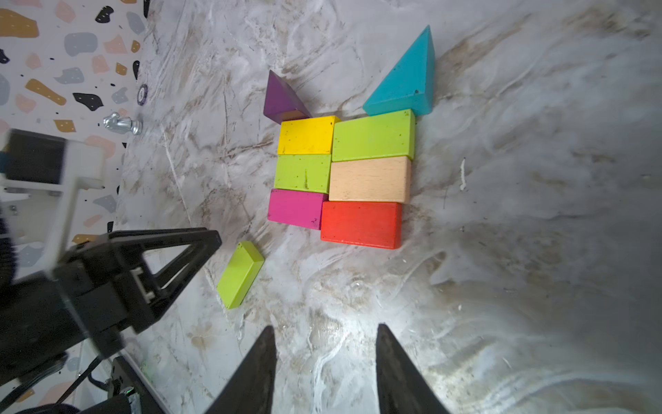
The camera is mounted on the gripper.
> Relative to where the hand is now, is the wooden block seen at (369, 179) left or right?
right
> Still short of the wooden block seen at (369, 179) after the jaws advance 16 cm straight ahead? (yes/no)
no
